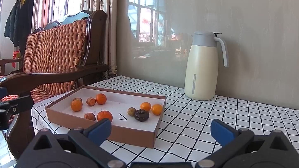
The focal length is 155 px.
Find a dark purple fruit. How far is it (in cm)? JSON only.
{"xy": [142, 115], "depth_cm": 43.9}
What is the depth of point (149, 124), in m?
0.430
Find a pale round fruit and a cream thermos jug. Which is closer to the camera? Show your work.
Pale round fruit: pixel (131, 110), depth ≈ 46.1 cm
Cream thermos jug: pixel (203, 66), depth ≈ 58.4 cm
Comparison: 46.1 < 58.4
Answer: pale round fruit
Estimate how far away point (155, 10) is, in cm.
77.9
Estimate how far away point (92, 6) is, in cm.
88.3
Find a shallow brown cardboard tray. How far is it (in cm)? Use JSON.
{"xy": [116, 132], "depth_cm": 33.4}
